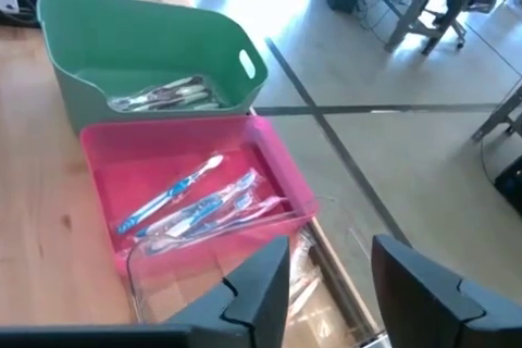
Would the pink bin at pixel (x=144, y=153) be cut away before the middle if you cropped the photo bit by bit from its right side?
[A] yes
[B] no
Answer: [B] no
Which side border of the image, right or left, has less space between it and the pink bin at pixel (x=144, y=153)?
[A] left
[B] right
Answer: [A] left
